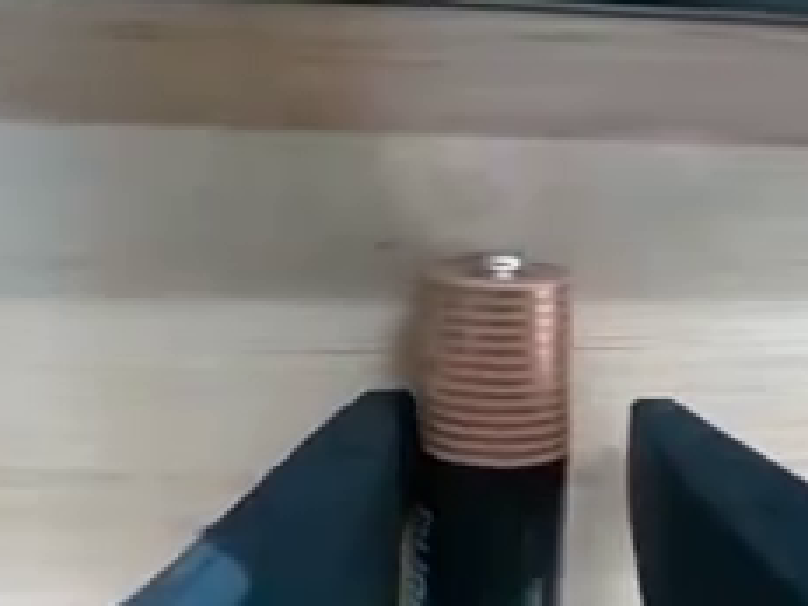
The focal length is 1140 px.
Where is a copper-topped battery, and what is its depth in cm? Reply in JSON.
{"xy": [494, 295], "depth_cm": 9.6}
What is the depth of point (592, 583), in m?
0.107
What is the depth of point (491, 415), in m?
0.095
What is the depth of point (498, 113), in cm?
9.8
